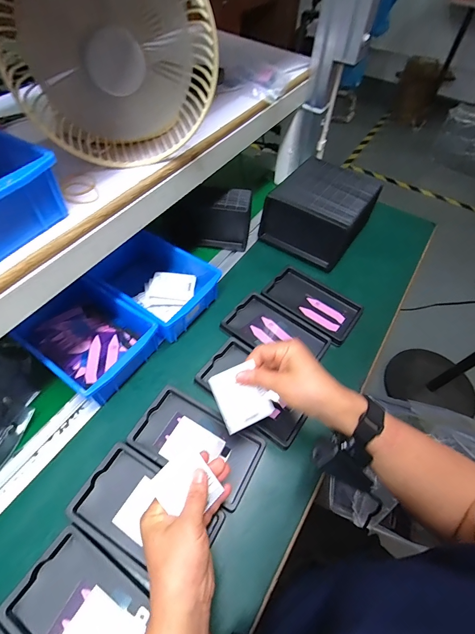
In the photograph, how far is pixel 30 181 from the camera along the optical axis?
0.27 metres

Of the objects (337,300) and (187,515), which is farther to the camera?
(337,300)

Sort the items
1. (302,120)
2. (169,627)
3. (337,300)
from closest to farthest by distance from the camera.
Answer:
(169,627) < (337,300) < (302,120)

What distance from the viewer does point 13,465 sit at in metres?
0.40

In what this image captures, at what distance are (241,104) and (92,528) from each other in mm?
601

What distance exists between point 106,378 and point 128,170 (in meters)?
0.25

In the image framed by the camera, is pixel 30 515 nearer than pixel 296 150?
Yes

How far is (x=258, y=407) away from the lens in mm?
386

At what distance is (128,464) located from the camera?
40.1 centimetres

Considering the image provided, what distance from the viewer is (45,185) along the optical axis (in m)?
0.29

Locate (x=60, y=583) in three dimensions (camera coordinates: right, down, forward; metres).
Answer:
(-0.185, 0.279, 0.338)

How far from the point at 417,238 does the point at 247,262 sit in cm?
37.0

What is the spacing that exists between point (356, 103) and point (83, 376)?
2.69 metres

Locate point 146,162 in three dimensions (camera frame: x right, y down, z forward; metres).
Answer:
(-0.109, -0.184, 0.386)

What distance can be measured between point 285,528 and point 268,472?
0.204ft

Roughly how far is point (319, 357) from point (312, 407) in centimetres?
19.1

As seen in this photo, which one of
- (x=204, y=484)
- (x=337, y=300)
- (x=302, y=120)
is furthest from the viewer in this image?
(x=302, y=120)

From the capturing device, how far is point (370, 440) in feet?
1.15

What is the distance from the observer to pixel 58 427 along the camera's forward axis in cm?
43.4

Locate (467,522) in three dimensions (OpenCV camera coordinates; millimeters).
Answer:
(230, 205, 323)

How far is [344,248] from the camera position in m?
0.59

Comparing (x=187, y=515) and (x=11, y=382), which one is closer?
(x=187, y=515)

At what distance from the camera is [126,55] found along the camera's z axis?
30.7 cm
